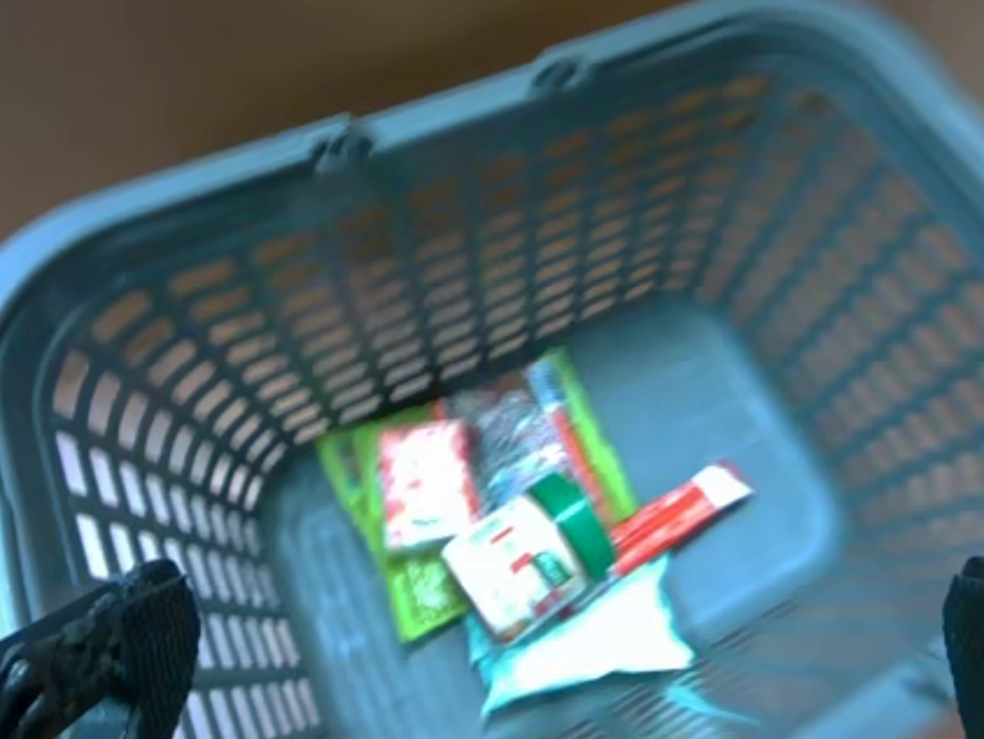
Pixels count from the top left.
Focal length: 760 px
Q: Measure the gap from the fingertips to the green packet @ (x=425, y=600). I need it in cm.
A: 39.5
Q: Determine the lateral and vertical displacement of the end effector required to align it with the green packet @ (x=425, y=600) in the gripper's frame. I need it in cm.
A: left: 9.1, then down: 27.4
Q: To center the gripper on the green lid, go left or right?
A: left
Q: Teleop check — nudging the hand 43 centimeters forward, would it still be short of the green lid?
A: no
